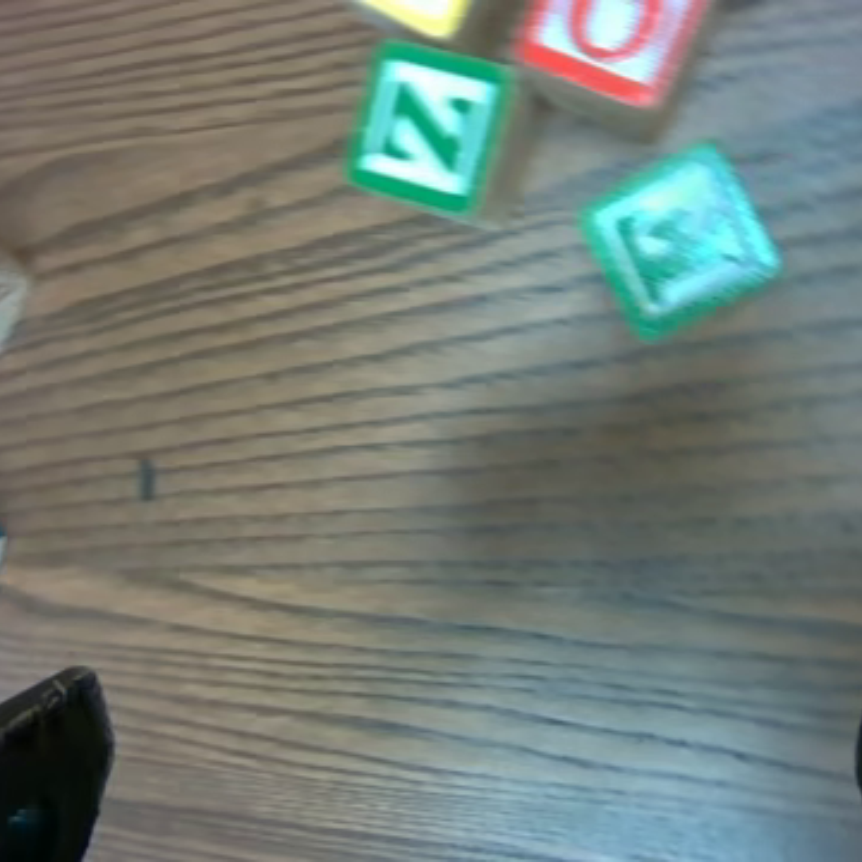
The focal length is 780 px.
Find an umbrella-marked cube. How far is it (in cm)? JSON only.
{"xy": [686, 252], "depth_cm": 14.3}
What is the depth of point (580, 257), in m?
0.18
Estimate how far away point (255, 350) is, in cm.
20.6
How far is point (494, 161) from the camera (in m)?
0.16
